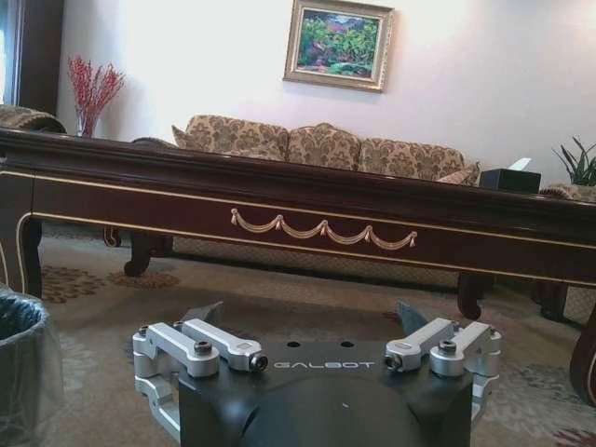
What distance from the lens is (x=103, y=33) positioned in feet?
9.456

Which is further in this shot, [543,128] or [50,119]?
[543,128]

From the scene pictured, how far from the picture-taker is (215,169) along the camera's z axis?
862 millimetres

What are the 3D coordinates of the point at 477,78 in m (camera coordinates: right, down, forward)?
(1.454, -1.169, 2.869)

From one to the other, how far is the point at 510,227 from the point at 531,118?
2571 millimetres

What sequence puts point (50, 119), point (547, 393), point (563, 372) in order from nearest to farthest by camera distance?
point (547, 393) < point (563, 372) < point (50, 119)

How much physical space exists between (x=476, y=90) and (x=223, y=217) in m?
2.769

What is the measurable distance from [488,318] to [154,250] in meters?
1.740

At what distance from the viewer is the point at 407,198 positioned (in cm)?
86.7

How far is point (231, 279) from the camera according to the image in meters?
1.770

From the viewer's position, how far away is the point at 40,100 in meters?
2.721

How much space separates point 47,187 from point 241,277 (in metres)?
1.075

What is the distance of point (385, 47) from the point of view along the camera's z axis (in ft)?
9.351

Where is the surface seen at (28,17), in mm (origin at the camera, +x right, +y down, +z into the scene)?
(-1846, -1455, 2525)

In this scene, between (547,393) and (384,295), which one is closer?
(547,393)

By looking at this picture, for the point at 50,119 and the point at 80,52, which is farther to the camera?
the point at 80,52

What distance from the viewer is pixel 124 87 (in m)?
2.916

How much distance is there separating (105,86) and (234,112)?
1007mm

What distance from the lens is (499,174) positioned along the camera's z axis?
3.545ft

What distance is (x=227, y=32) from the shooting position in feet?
9.407

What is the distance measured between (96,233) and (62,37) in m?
1.642

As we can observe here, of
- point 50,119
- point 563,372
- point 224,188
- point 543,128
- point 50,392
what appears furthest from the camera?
point 543,128

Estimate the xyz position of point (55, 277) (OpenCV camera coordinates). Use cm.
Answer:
(-93.2, 20.3, 141.6)
